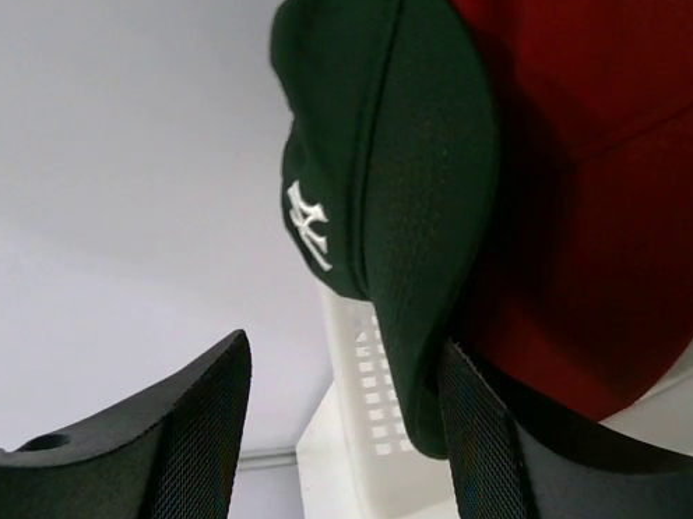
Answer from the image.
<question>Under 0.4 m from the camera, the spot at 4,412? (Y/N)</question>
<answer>N</answer>
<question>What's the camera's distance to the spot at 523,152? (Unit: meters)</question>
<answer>Approximately 0.156 m.</answer>
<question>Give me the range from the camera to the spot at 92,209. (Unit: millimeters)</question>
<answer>Roughly 394 mm from the viewpoint.</answer>
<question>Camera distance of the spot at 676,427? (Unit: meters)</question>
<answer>About 0.229 m.</answer>
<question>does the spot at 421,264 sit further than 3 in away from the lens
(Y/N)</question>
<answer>Y</answer>
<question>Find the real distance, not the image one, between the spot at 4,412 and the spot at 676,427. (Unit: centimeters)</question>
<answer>70.6 cm or so.</answer>
